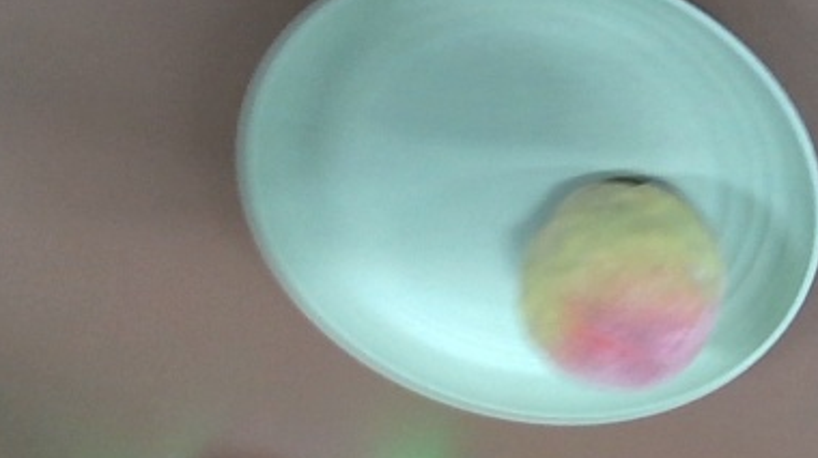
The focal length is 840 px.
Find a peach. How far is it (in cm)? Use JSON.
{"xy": [625, 280], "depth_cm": 29.3}
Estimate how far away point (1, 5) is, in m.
0.358
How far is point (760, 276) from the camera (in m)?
0.333
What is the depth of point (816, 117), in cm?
30.5
